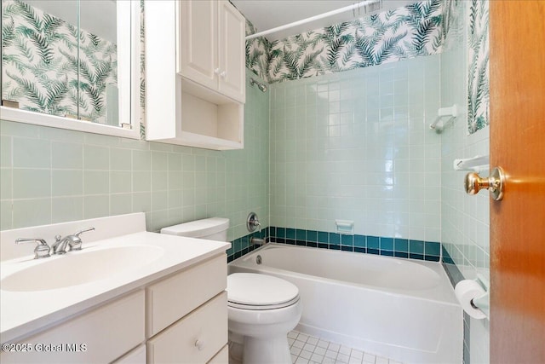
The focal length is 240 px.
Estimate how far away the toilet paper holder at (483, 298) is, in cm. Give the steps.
Edge pixels: (485, 277), (485, 317)
Actual span ≈ 14.2 cm
Apparent span = 317 − 277 = 40 px
Distance = focal length × actual span / apparent span = 240 × 14.2 / 40 = 85.2 cm
